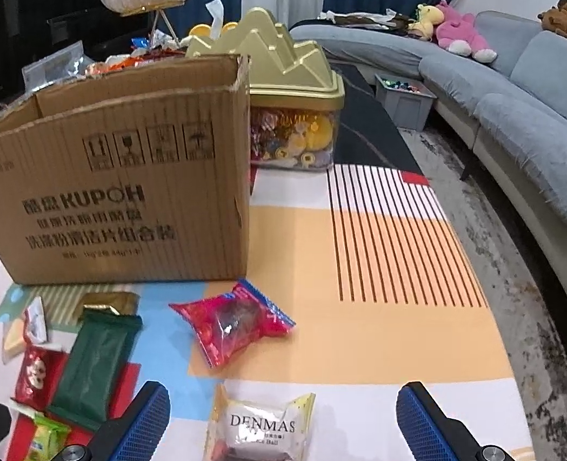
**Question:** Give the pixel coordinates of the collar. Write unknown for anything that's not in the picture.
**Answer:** unknown

**Question:** Where along the depth axis is the surface at (379,245), counting from the camera in mm?
**Answer:** 305 millimetres

**Question:** What depth would a depth sensor at the camera report for the surface at (298,413) in mm?
**Answer:** 158 millimetres

**Question:** Where in the image can you see the tabletop? Write unknown for anything that's not in the picture.
**Answer:** (414,341)

